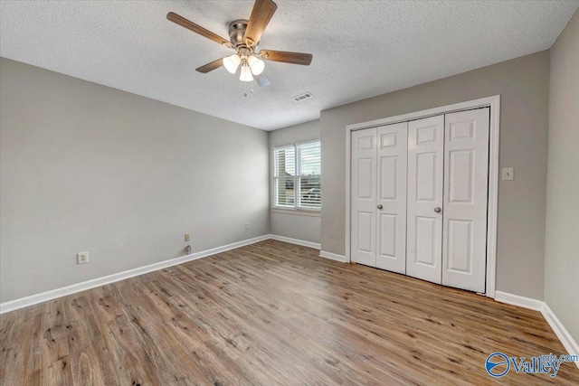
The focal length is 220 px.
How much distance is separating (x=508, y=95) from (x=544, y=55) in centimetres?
38

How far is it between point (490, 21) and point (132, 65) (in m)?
3.25

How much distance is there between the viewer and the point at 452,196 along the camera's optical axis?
100 inches

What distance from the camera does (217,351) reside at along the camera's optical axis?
1640 millimetres

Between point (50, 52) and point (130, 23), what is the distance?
1.10 meters

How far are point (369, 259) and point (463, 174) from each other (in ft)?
5.37

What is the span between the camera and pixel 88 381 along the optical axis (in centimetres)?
139

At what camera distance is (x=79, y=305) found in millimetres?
2256

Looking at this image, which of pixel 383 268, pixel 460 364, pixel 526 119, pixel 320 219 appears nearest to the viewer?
pixel 460 364

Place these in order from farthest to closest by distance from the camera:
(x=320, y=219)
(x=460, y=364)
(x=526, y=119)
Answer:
(x=320, y=219) → (x=526, y=119) → (x=460, y=364)

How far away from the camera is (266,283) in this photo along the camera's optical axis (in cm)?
275

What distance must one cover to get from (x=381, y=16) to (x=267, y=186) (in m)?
3.78

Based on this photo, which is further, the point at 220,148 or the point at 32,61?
the point at 220,148

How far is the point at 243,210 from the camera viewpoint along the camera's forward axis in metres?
4.48

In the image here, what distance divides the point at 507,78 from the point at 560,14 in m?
0.66

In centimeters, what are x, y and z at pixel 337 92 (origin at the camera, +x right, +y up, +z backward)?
(66, 136, -294)

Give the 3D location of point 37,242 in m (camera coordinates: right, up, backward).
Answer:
(-2.70, -0.53, -2.33)

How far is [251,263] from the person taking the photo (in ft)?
11.3

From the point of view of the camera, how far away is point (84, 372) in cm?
146

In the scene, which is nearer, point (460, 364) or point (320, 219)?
point (460, 364)

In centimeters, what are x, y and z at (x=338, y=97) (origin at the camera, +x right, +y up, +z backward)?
(70, 137, -310)

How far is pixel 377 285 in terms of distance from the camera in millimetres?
2674

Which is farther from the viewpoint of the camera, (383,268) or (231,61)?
(383,268)
